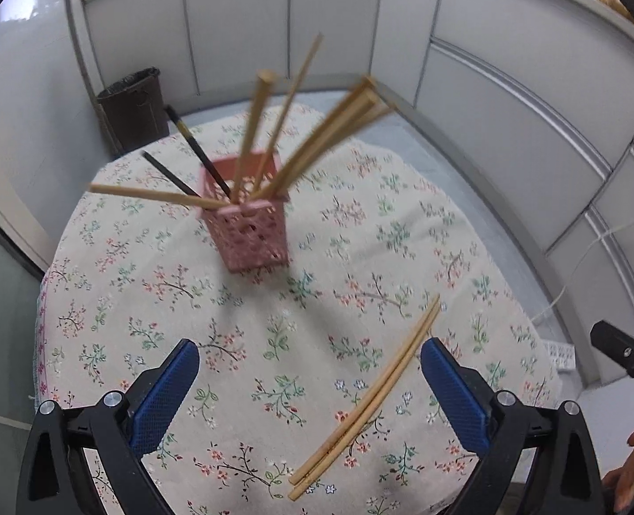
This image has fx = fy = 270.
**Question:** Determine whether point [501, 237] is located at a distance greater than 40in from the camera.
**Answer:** Nope.

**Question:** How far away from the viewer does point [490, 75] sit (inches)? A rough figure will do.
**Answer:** 21in.

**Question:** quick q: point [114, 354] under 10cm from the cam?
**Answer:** Nope.

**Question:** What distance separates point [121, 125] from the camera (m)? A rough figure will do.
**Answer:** 0.70m.

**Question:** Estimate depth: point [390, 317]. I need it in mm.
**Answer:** 267mm.

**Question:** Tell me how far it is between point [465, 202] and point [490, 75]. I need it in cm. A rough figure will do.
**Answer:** 42cm.

